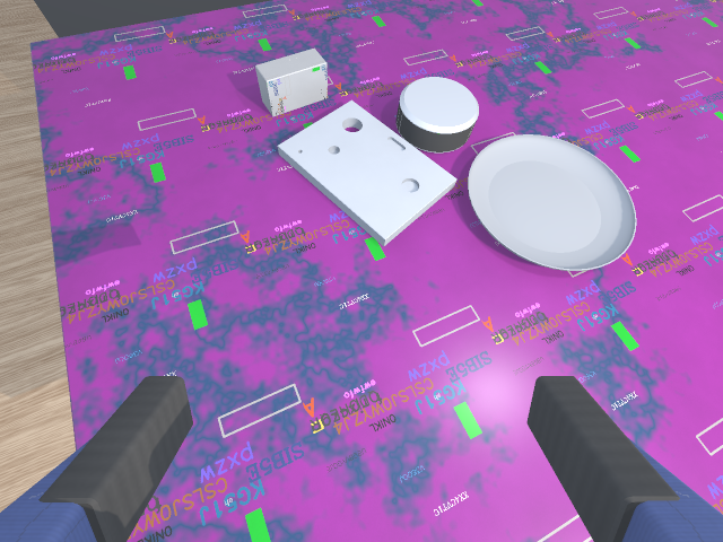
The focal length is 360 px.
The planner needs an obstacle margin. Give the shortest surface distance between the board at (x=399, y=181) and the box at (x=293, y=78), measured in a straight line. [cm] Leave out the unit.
3.0
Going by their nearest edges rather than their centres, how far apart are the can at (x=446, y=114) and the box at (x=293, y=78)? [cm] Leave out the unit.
8.4
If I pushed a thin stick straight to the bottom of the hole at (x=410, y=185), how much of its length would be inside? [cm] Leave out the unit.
0.4
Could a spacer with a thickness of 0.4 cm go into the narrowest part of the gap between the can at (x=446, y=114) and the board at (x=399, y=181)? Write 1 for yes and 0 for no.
1
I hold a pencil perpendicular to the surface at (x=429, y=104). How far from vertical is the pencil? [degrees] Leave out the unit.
0
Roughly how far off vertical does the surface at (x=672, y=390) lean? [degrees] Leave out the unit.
90
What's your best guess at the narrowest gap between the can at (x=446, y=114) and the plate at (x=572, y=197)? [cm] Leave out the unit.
2.2
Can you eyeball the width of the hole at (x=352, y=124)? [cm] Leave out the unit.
2.2
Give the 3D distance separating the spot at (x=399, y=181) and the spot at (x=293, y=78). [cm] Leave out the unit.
15.7
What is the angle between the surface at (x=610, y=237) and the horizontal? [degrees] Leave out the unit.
19
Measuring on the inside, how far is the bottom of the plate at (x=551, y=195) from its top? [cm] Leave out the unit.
1.3
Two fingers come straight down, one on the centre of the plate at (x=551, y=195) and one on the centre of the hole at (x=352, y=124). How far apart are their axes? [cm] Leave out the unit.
21.5
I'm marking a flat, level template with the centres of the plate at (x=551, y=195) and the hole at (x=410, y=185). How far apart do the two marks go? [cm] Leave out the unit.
13.9
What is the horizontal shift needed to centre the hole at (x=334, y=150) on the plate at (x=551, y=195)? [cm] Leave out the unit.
22.1
